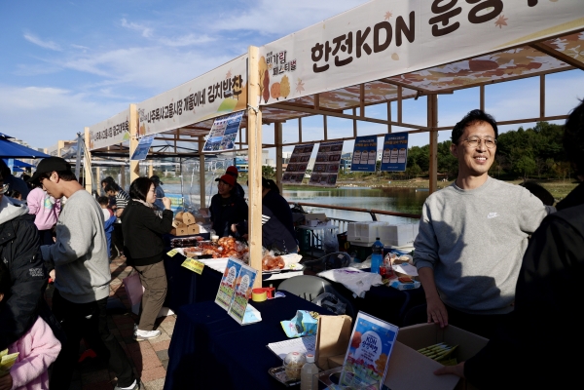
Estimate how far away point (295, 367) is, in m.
1.629
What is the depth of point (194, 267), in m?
4.102
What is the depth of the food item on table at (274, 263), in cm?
395.3
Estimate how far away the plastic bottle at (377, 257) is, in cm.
387.2
